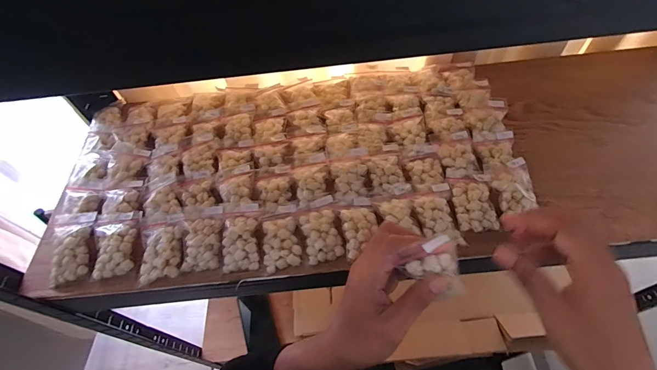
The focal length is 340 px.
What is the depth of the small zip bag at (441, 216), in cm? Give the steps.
Endpoints: (437, 192), (461, 245)
Real span ≈ 6.1 cm
Span in the image = √((461 − 437)² + (245 − 192)²) = 58 px
Distance = focal length × real span ÷ span in the image = 340 × 6.1 ÷ 58 = 35.8 cm
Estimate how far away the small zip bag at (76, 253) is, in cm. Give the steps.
Endpoints: (76, 213), (70, 282)
Real span ≈ 7.5 cm
Span in the image = √((76 − 70)² + (282 − 213)²) = 69 px
Distance = focal length × real span ÷ span in the image = 340 × 7.5 ÷ 69 = 37.0 cm
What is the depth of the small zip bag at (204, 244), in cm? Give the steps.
Endpoints: (202, 217), (202, 271)
Real span ≈ 5.6 cm
Span in the image = 271 − 217 = 54 px
Distance = focal length × real span ÷ span in the image = 340 × 5.6 ÷ 54 = 35.3 cm
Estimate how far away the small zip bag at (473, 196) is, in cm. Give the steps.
Endpoints: (462, 169), (480, 232)
Real span ≈ 7.0 cm
Span in the image = √((480 − 462)² + (232 − 169)²) = 66 px
Distance = focal length × real span ÷ span in the image = 340 × 7.0 ÷ 66 = 36.1 cm
